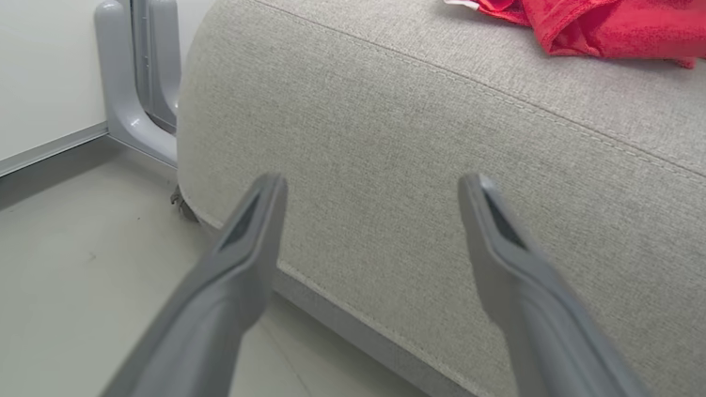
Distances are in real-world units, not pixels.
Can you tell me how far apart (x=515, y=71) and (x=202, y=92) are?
253mm

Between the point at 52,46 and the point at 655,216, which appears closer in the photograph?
the point at 655,216

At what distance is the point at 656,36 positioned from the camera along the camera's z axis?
0.26 meters

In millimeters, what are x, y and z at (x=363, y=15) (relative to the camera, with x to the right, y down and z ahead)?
(8, -134, 325)

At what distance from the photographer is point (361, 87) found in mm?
306

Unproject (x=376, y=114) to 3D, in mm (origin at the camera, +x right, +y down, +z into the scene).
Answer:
(16, -57, 303)

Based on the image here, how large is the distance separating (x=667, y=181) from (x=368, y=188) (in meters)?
0.18

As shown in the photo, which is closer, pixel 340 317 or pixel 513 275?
pixel 513 275

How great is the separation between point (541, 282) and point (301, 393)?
443 mm

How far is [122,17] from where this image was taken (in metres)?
0.59

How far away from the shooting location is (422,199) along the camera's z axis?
11.95 inches

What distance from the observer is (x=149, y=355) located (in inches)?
2.60

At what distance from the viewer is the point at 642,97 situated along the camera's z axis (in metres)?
0.26

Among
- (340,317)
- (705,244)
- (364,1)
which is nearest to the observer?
(705,244)

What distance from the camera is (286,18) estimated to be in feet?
1.11

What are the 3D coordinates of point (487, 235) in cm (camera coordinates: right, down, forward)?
(2.4, 0.7, 8.1)

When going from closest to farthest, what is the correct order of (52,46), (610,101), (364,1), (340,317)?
(610,101)
(364,1)
(340,317)
(52,46)

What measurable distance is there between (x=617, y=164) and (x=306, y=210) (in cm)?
22.3

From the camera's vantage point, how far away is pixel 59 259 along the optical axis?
1.820 ft

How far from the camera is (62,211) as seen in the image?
2.006 ft

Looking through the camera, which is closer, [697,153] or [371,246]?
[697,153]

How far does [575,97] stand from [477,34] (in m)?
0.08

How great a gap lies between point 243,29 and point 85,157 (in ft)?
1.55
